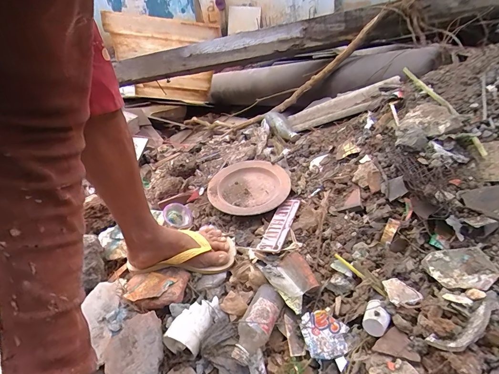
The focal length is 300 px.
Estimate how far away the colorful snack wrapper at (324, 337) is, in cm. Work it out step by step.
Edges: (324, 309), (324, 359)
Real span ~ 7.9 cm
Apparent span = 359 - 309 = 50 px
Depth = focal length * real span / apparent span = 300 * 7.9 / 50 = 47.4 cm
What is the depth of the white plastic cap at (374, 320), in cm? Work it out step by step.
Edges: (376, 299), (376, 337)
Real span ~ 5.7 cm
Apparent span = 337 - 299 = 38 px
Depth = focal length * real span / apparent span = 300 * 5.7 / 38 = 45.0 cm
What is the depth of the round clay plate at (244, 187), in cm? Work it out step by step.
Edges: (207, 195), (290, 181)
Real span ~ 20.5 cm
Apparent span = sqrt((290 - 207)**2 + (195 - 181)**2) = 84 px
Depth = focal length * real span / apparent span = 300 * 20.5 / 84 = 73.2 cm
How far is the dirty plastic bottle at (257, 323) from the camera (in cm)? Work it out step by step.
Edges: (272, 286), (238, 361)
Real span ~ 13.5 cm
Apparent span = sqrt((272 - 238)**2 + (361 - 286)**2) = 82 px
Depth = focal length * real span / apparent span = 300 * 13.5 / 82 = 49.4 cm
